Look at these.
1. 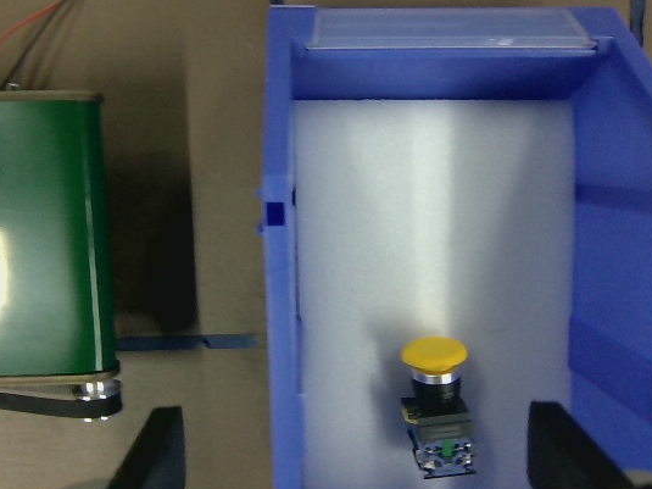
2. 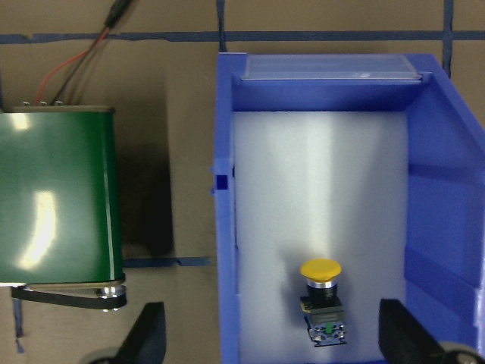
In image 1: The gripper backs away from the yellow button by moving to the left.
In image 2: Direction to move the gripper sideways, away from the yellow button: left.
